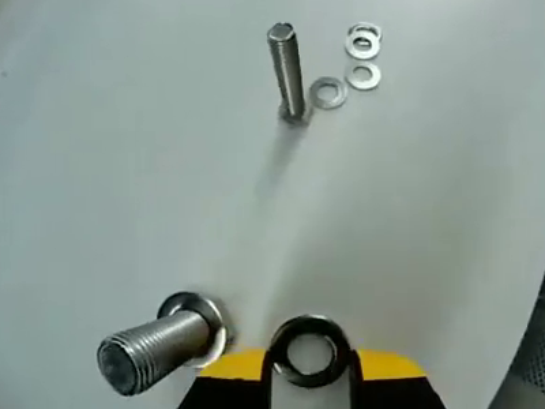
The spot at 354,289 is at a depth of 0.127 m.
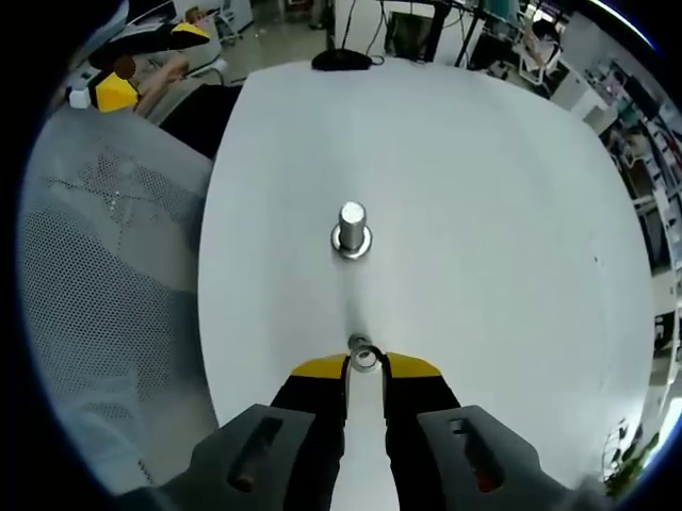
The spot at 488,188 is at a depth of 0.249 m.
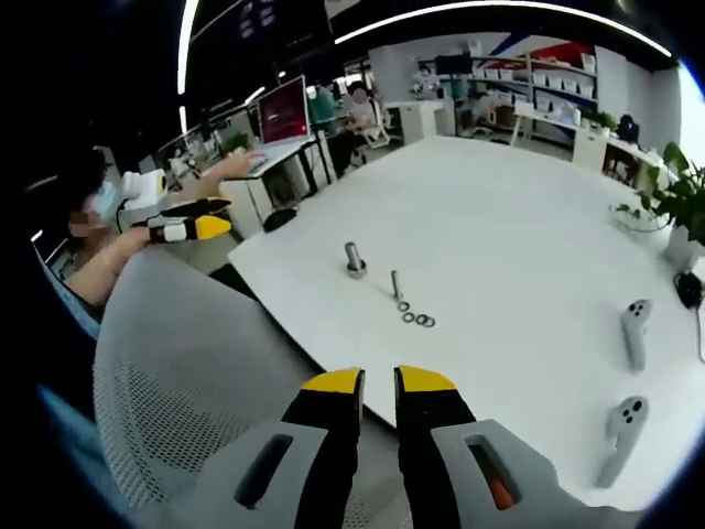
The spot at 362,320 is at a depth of 0.358 m.
